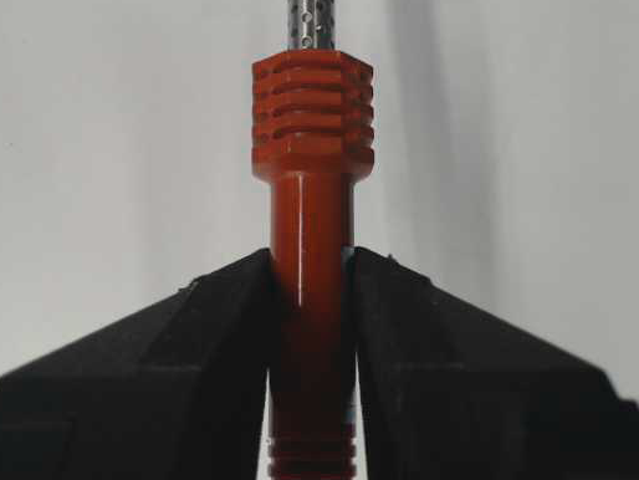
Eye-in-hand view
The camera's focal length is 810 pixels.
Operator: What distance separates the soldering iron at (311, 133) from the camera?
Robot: 0.13 metres or so.
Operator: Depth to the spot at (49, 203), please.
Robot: Approximately 0.21 metres.
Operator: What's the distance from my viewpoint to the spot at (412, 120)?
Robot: I'd say 0.22 metres.
